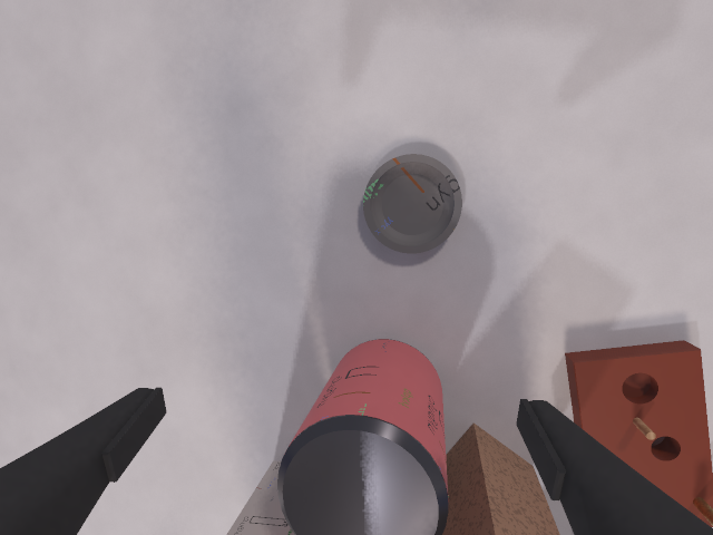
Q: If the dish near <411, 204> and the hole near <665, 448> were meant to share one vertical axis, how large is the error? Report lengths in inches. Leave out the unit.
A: 8
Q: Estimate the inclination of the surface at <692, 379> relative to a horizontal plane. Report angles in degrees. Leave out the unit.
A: 0
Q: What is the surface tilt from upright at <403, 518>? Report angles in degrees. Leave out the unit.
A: 90
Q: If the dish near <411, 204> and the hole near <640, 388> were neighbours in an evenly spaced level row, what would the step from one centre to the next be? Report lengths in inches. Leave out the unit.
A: 7
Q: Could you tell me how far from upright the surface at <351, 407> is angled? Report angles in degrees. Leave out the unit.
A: 0
